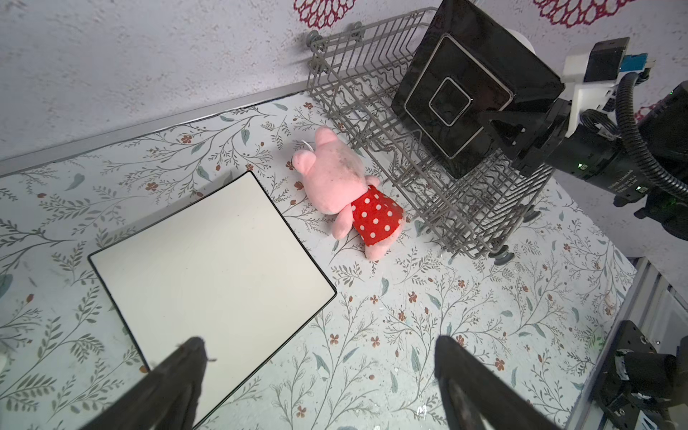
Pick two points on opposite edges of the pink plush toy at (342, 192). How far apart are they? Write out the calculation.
Physical span ≈ 18.7 cm
Edge pixels: (302, 149), (391, 245)
Span in pixels = √((391 − 302)² + (245 − 149)²) = 131 px
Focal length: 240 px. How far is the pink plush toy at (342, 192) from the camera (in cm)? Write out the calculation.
Distance from the camera = focal length × physical span / span in pixels = 240 × 18.7 / 131 = 34.3 cm
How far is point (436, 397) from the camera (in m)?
0.34
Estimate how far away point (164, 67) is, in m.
0.37
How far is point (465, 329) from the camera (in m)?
0.40
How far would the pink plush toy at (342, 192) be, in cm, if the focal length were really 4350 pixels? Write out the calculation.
Distance from the camera = focal length × physical span / span in pixels = 4350 × 18.7 / 131 = 621.0 cm
